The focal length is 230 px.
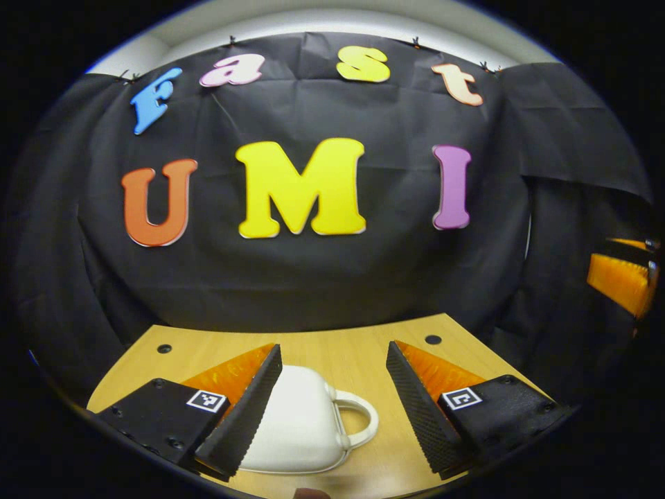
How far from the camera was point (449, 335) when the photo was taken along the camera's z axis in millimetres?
622

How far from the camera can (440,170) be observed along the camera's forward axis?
0.598m

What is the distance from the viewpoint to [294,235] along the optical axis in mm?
603

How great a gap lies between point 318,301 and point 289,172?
0.431m

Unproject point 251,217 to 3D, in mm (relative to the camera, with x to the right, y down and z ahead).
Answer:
(-224, -101, 575)

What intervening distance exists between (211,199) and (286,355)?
0.551 m

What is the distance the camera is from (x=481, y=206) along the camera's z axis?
0.640 m

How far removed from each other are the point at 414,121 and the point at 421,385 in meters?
0.744

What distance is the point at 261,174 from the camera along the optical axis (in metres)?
0.550

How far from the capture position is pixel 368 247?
2.080 ft

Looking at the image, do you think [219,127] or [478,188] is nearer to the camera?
[219,127]

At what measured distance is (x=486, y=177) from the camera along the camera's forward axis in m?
0.614

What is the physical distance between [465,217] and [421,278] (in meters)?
0.282

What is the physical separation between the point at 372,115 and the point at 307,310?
703mm

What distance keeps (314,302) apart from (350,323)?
154 millimetres

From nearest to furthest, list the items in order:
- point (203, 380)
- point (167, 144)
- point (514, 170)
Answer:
point (203, 380)
point (167, 144)
point (514, 170)

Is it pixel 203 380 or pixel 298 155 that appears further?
pixel 298 155

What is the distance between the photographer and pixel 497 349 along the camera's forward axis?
687mm

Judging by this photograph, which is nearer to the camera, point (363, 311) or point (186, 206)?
point (186, 206)

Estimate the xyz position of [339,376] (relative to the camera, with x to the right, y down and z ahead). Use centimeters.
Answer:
(1.5, 36.9, 48.2)

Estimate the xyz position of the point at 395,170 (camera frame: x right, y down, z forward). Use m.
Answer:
(0.182, -0.261, 0.586)

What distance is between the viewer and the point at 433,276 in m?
0.694

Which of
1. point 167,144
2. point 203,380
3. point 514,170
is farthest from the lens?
point 514,170
